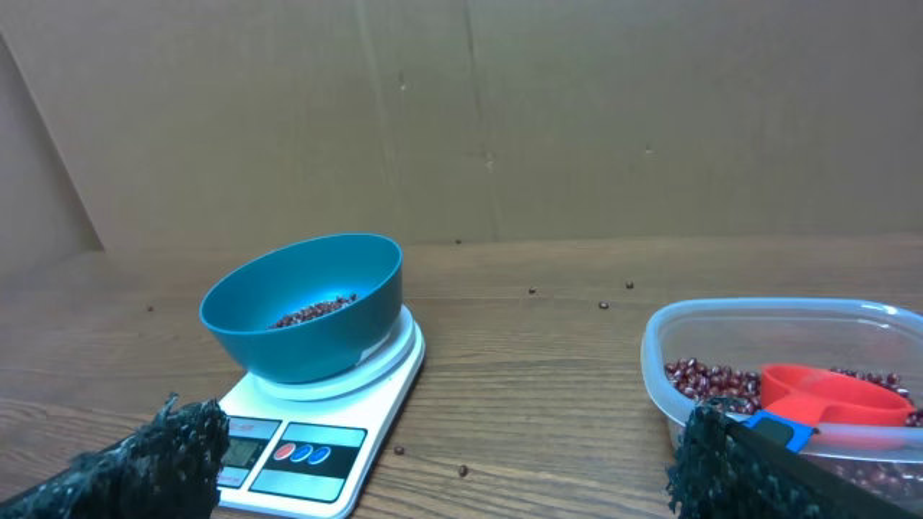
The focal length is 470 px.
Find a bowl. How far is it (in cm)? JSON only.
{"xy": [335, 265], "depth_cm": 46.9}
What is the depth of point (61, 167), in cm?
86.4
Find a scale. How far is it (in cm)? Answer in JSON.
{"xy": [309, 427], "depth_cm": 34.5}
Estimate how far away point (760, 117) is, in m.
0.495
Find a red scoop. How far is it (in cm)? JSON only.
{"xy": [796, 394], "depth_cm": 23.6}
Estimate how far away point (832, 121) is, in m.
0.478
